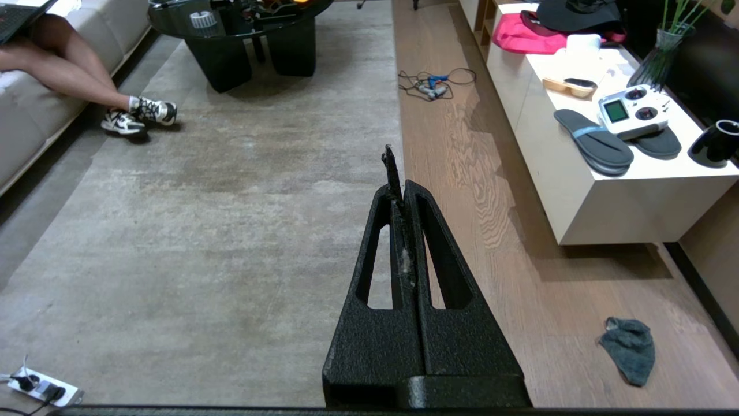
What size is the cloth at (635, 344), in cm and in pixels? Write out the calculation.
Actual span ≈ 12.6 cm
Endpoints: (613, 361), (650, 334)
Span in pixels = √((650 - 613)² + (361 - 334)²) = 46 px
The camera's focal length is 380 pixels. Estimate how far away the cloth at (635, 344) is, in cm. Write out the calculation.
Distance = focal length · actual span / span in pixels = 380 · 12.6 / 46 = 104.1 cm
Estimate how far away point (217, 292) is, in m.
1.250
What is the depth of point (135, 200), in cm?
153.5
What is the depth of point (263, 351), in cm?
111.8
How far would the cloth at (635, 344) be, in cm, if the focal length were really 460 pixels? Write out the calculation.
Distance = focal length · actual span / span in pixels = 460 · 12.6 / 46 = 126.0 cm
